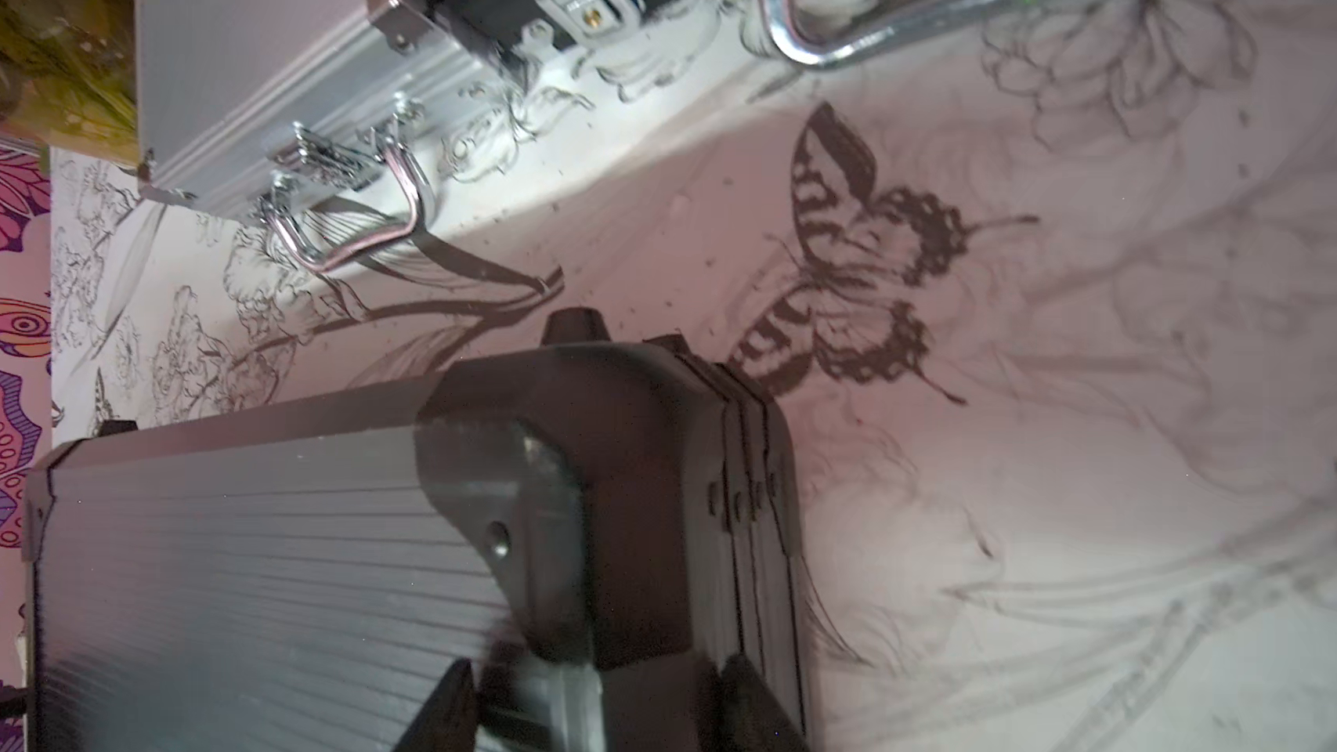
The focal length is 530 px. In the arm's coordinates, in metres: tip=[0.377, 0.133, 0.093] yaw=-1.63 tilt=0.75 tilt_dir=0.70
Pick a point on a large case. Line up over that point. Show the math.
Large case: at (274, 528)
Spot straight below the gripper: (601, 692)
Offset right in the image: about -0.088 m
Offset up in the image: about 0.020 m
Image right, in the arm's axes = (cos(yaw), sin(yaw)) = (cos(-1.63), sin(-1.63)) = (-0.059, -0.998)
Image up, in the arm's axes = (-sin(yaw), cos(yaw)) = (0.998, -0.059)
Move = offset right * image right + offset up * image up = -0.088 * (-0.059, -0.998) + 0.020 * (0.998, -0.059) = (0.025, 0.087) m
Target = tip + move = (0.377, 0.133) + (0.025, 0.087) = (0.402, 0.220) m
Length of the move = sqrt(0.025^2 + 0.087^2) = 0.091 m
Lined up before moving (within 0.02 m)? 0.091 >= 0.02, so no
